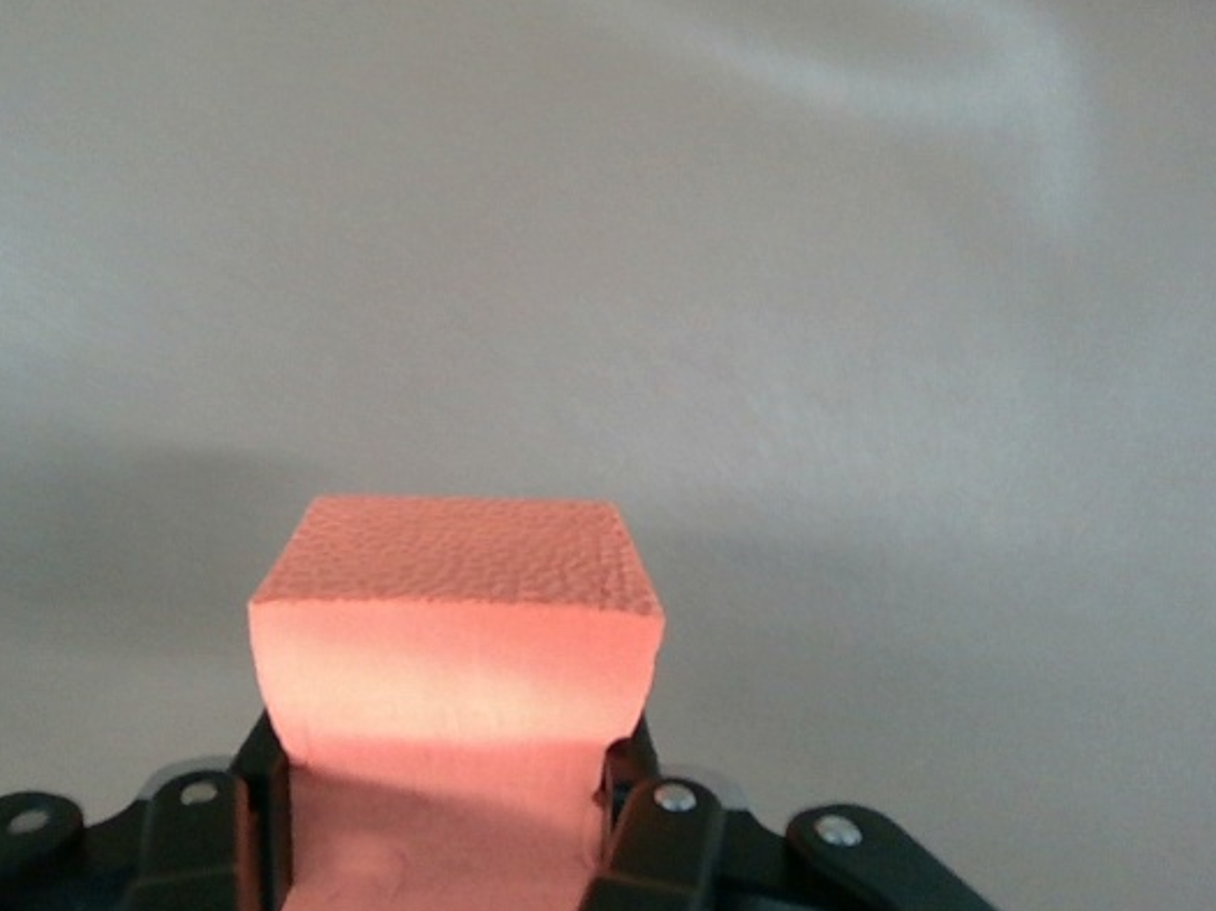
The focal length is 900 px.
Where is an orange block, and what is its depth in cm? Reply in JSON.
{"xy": [454, 648], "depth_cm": 13.1}
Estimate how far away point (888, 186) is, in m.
0.379
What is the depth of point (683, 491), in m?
0.366
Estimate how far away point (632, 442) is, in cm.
36.3
